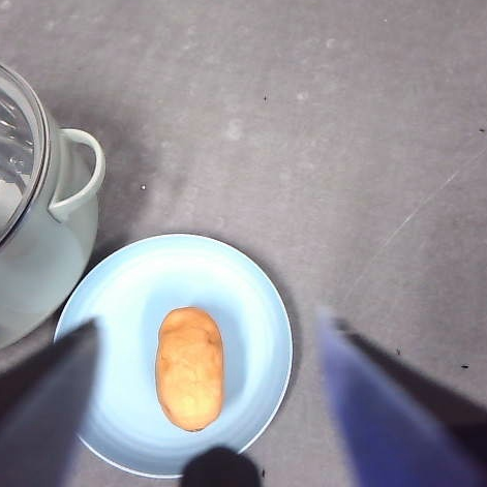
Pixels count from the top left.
Does reaching the steamer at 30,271 mean moving the hand left or right? Answer: left
Does reaching the potato mean moving the hand left or right? Answer: left
In the end effector frame, what up/down move lines me up with the potato? Answer in cm. Answer: down 14.2
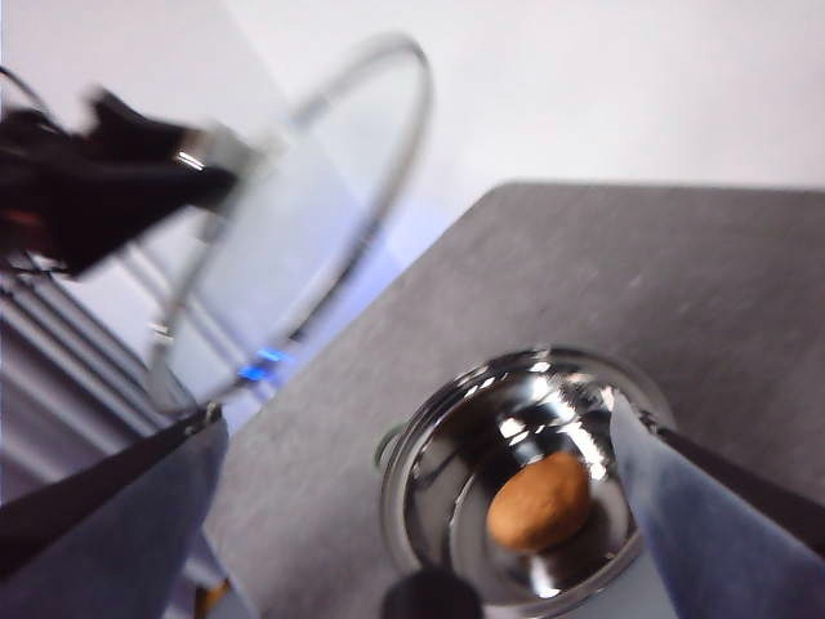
Does reaching the potato at 542,502 mean moving the hand left or right? Answer: right
Does reaching the open steamer at 475,454 mean moving the hand left or right? Answer: right
In the end effector frame, what up/down move lines me up with the open steamer at 475,454? Answer in cm. Answer: down 25.9
